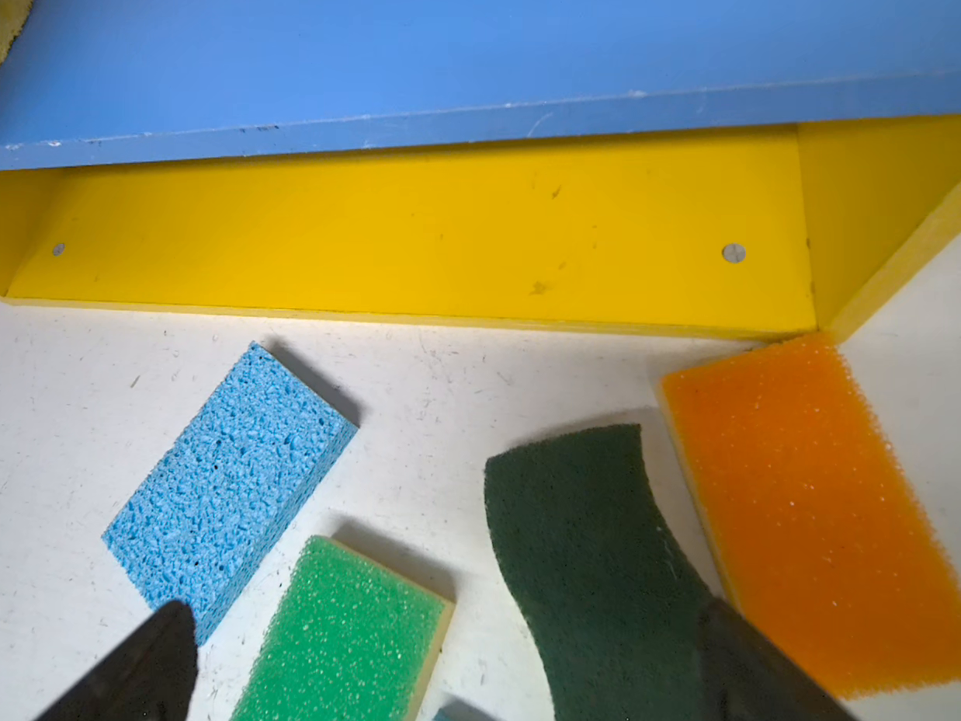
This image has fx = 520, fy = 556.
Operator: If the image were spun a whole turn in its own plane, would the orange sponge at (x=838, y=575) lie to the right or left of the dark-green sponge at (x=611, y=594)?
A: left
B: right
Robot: B
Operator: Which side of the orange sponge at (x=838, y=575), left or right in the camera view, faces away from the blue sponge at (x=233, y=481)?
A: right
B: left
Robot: A
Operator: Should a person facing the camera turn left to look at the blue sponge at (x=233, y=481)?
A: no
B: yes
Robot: A
